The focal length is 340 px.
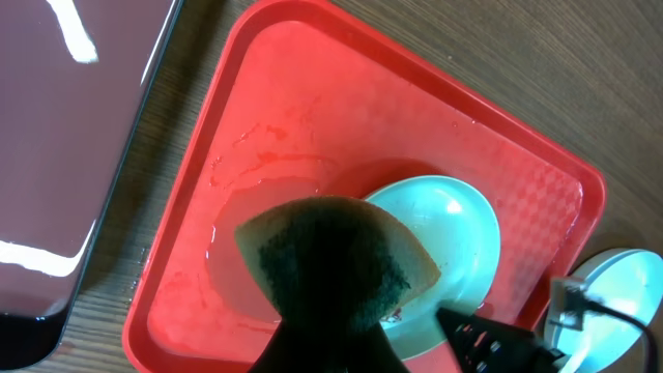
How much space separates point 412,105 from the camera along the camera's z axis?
0.869 feet

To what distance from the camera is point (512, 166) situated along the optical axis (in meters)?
0.316

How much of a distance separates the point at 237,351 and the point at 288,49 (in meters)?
0.246

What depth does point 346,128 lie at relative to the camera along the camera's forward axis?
0.255m

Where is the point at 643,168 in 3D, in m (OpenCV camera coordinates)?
(0.358, -0.021, 0.382)

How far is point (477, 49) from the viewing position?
0.892ft

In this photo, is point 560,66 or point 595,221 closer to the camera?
point 560,66

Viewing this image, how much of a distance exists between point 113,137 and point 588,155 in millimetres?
429

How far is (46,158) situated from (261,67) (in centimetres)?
14.2

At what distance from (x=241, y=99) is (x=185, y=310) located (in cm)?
16.6

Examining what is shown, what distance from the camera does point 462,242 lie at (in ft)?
1.035

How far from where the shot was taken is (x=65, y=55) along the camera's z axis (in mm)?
189

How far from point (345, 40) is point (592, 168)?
0.288 m

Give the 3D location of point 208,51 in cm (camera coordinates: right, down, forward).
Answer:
(-7.9, -8.6, 21.3)

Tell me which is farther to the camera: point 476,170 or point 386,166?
point 476,170

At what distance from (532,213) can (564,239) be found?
0.214 feet

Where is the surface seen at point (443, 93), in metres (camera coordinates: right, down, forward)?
(0.088, -0.074, 0.265)

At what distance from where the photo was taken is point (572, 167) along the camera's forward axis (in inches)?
13.16

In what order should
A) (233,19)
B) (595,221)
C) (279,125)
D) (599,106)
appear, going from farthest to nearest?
(595,221) → (599,106) → (279,125) → (233,19)

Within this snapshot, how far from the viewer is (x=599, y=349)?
0.454m

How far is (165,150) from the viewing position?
22.2cm

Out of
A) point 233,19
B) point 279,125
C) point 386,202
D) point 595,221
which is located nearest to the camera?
point 233,19

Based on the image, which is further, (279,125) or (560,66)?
(560,66)
